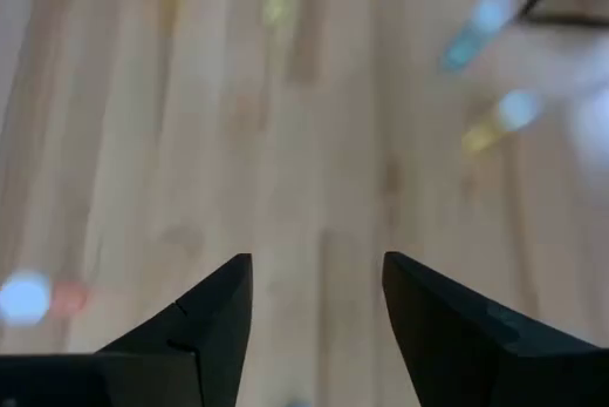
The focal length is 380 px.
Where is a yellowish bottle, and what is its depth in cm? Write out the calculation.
Position in the image: (515, 112)
Edge pixels: (492, 109), (507, 134)
Span in the image = √((507 - 492)² + (134 - 109)²) = 29 px
Actual span ≈ 2.2 cm
Depth = focal length · actual span / span in the image = 380 · 2.2 / 29 = 28.8 cm
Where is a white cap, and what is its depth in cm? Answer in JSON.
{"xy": [24, 299], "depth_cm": 21.3}
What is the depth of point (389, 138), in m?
0.33
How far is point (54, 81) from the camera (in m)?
0.31
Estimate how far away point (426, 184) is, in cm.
31.9
